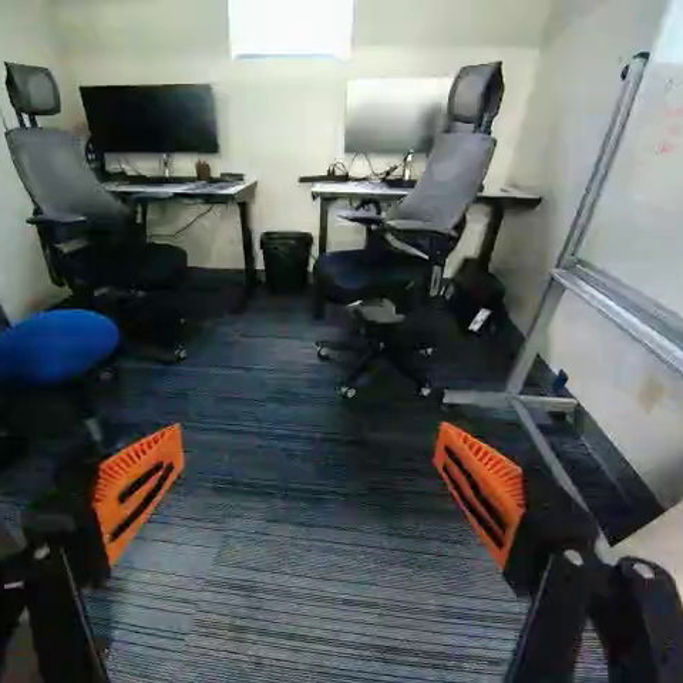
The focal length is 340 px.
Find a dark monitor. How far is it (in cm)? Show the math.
Position in the image: (151, 120)
Edges: (87, 118), (215, 118)
Apparent span = 215 - 87 = 128 px
True span ≈ 81.0 cm
Depth = focal length × true span / apparent span = 340 × 81.0 / 128 = 215.2 cm
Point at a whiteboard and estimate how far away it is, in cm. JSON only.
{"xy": [666, 228], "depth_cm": 75.9}
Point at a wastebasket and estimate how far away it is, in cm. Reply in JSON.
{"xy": [286, 249], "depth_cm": 242.0}
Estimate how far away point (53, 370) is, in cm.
85.5
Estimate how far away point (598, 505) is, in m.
1.130
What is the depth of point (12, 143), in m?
1.343
